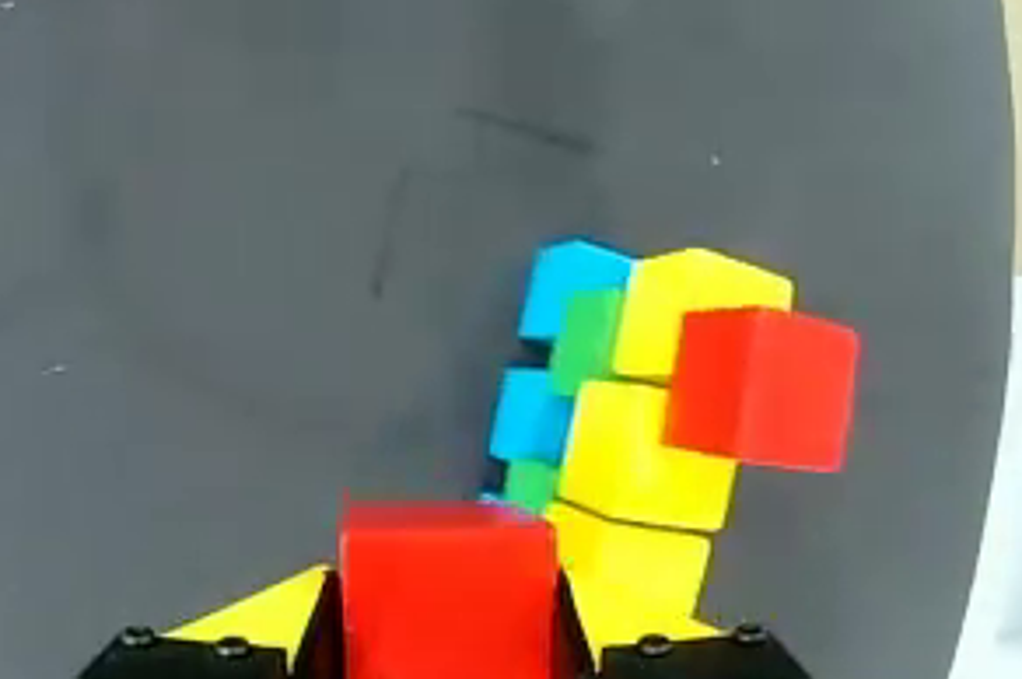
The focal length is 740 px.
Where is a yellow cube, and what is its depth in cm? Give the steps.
Pixel: (624, 470)
Edges: (637, 522), (666, 393)
Span in the image = √((666 − 637)² + (522 − 393)²) = 132 px
Actual span ≈ 2.9 cm
Depth = focal length × actual span ÷ span in the image = 740 × 2.9 ÷ 132 = 16.3 cm
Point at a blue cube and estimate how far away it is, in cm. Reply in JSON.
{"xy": [575, 264], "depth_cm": 22.3}
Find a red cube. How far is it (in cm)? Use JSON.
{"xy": [764, 376], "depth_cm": 13.1}
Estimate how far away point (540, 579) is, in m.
0.110
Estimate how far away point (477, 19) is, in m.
0.244
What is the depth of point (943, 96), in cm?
32.2
